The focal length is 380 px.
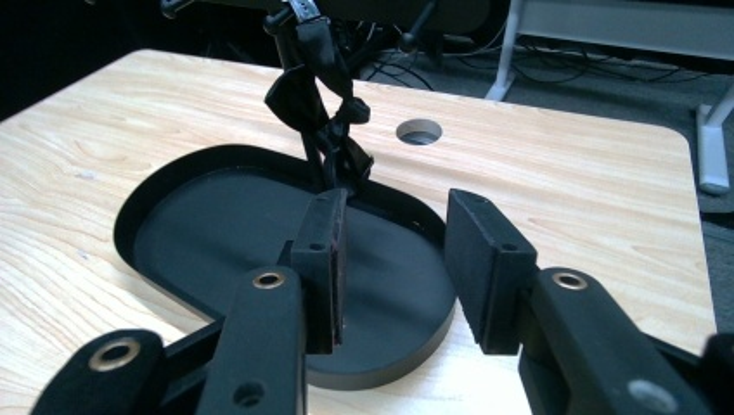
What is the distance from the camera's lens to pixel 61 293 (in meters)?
0.303

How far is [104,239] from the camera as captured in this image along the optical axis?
1.117 ft

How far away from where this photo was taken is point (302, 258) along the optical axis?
7.5 cm

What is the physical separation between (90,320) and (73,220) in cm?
13.2

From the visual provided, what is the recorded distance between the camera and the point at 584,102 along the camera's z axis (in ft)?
4.916

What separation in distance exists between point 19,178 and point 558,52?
1.989 m

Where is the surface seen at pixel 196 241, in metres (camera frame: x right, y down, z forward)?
(-0.147, 0.028, 0.326)

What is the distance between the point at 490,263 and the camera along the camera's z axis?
76 mm

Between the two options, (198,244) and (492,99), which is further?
(492,99)

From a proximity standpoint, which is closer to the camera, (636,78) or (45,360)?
(45,360)

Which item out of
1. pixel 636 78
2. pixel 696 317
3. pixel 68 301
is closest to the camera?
pixel 696 317

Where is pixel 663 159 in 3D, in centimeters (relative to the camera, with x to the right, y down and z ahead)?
(27.6, -4.5, 34.4)

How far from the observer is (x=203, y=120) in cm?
46.9

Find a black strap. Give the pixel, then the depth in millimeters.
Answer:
(315,95), 246 millimeters

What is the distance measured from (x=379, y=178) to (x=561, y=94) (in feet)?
4.945

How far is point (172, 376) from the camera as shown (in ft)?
0.203

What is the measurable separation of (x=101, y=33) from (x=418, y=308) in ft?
4.401

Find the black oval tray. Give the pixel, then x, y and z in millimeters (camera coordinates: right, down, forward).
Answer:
[215,229], at (-133, 18, 333)

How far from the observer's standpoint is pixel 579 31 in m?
1.339
